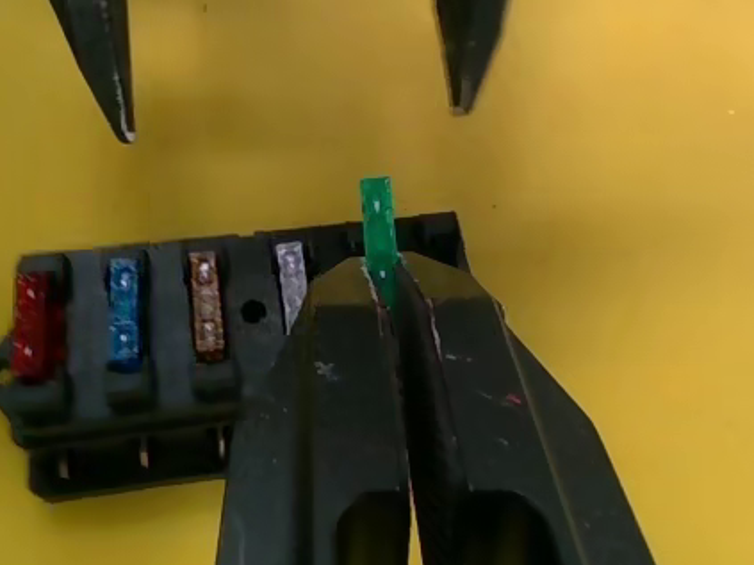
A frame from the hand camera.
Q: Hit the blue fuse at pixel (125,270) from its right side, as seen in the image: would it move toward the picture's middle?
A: no
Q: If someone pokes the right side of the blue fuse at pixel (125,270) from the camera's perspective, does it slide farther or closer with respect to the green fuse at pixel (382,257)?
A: farther
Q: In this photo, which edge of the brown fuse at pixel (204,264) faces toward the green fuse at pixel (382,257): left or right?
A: right
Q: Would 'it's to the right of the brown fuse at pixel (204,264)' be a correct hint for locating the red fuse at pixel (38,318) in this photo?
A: no
